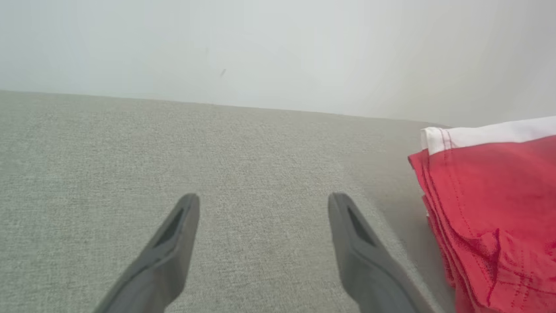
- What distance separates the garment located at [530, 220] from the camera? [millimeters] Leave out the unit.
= 242
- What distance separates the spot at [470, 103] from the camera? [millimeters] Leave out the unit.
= 905
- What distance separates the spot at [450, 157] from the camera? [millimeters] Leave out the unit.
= 259
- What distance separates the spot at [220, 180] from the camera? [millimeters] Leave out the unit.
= 275
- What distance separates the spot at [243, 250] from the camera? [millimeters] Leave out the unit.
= 214
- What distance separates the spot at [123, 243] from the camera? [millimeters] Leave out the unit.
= 192
